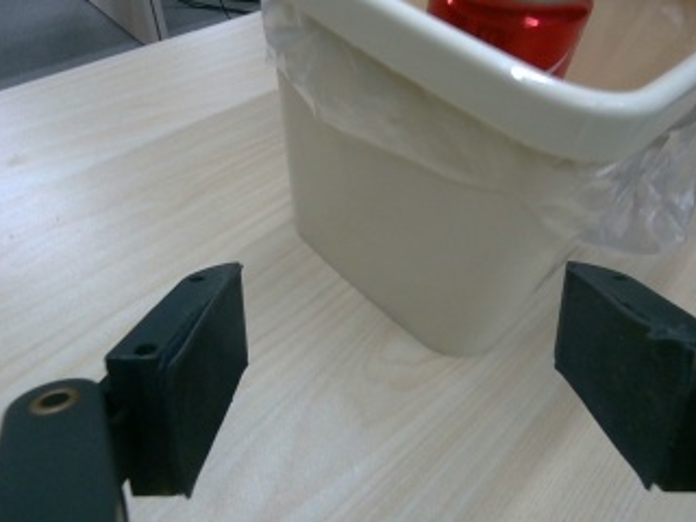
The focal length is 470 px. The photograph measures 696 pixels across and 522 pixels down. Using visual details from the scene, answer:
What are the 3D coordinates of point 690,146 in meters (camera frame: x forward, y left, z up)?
(0.190, -0.144, 0.048)

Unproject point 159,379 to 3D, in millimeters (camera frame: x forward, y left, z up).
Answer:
(66, 26, -16)

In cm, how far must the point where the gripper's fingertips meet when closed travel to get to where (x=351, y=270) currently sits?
13.8

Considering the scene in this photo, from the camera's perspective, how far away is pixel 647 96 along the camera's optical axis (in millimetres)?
117

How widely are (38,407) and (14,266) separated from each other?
0.232 m

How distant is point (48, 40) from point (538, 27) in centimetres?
201.9

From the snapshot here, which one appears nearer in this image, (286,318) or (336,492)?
(336,492)

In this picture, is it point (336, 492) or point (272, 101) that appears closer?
point (336, 492)

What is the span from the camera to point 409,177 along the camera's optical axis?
0.172 meters

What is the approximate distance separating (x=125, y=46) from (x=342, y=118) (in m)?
1.850

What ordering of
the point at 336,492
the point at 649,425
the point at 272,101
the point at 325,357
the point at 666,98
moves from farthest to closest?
the point at 272,101 > the point at 325,357 > the point at 336,492 > the point at 666,98 > the point at 649,425

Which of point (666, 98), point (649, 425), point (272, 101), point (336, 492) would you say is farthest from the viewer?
point (272, 101)

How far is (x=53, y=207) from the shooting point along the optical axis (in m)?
0.281

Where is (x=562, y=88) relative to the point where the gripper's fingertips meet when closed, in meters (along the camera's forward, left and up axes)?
(0.002, -0.039, 0.051)

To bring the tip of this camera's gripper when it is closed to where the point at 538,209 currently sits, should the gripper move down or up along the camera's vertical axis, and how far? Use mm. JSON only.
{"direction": "up", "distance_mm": 23}

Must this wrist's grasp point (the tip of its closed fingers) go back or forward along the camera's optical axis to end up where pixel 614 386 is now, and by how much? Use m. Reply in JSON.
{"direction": "back", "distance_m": 0.035}

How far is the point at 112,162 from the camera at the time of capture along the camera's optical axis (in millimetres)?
310

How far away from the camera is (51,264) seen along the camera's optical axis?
0.256m

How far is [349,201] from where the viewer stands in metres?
0.214

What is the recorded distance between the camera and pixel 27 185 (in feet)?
0.958

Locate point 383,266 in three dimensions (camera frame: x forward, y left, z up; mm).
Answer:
(225, -17, -3)

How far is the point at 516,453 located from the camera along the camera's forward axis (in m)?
0.208

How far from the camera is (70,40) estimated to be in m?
1.695

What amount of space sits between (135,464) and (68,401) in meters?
0.014

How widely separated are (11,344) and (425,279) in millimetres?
195
